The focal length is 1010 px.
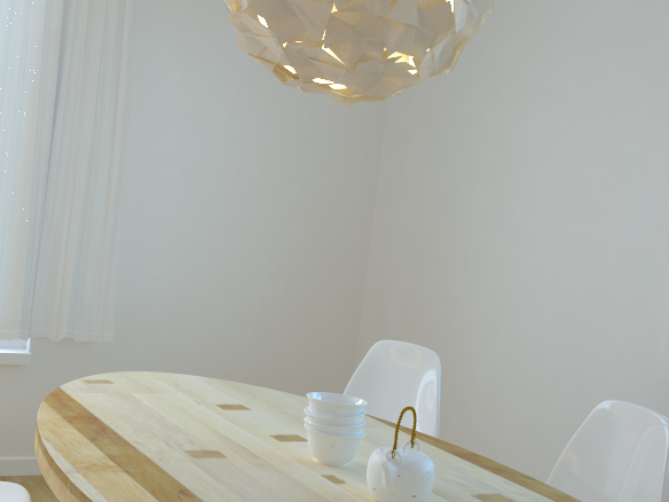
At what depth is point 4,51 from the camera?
13.2 feet

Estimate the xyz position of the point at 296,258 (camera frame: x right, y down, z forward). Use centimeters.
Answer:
(-19, 4, 498)

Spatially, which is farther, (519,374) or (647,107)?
(519,374)

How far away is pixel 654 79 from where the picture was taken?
3776 mm

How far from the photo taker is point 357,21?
208cm

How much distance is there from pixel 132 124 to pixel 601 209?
201 cm

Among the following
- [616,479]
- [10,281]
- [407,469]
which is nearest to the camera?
[407,469]

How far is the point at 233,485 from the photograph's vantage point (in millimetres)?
2200

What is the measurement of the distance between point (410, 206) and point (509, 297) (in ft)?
2.68

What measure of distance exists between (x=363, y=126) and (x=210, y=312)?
1218mm

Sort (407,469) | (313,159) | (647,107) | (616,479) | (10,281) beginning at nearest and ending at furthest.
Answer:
1. (407,469)
2. (616,479)
3. (647,107)
4. (10,281)
5. (313,159)

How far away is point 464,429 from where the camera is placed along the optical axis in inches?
177

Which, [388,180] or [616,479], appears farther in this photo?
[388,180]

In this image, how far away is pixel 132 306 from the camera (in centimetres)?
454

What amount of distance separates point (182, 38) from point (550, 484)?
2.57m

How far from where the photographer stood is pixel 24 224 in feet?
13.5

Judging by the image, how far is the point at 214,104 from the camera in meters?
4.65

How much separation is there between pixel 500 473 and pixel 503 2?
8.19 ft

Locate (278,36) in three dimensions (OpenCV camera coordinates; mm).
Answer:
(-117, -455, 2131)

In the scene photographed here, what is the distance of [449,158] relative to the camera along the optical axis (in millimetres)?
4718

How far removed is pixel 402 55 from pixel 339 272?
9.82 feet

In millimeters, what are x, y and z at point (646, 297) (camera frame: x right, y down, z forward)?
(1104, 163, 3741)

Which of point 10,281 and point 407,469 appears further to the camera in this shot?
point 10,281
